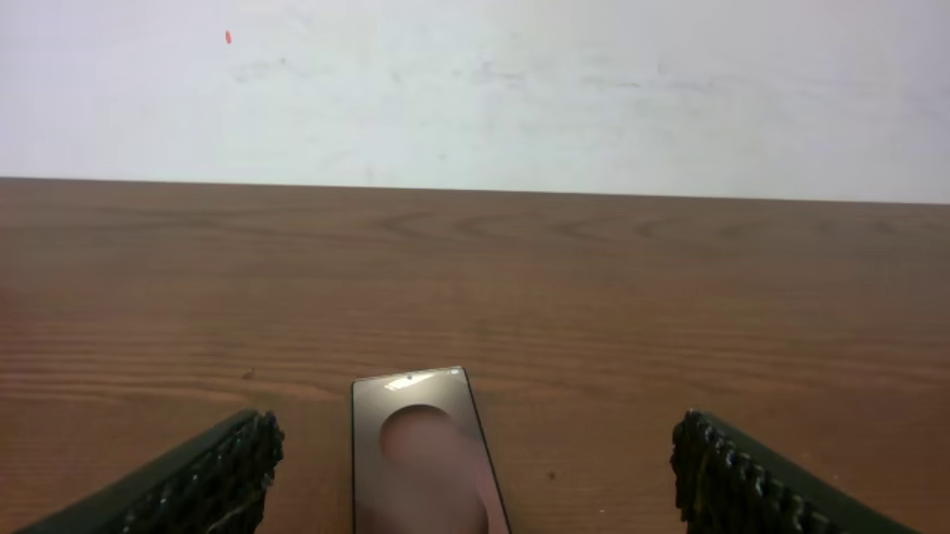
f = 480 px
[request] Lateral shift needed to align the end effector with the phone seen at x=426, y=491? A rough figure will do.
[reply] 3cm to the left.
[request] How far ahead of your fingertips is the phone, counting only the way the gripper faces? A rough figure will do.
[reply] Approximately 11cm.
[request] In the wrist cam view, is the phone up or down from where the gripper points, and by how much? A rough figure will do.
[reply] 15cm down.
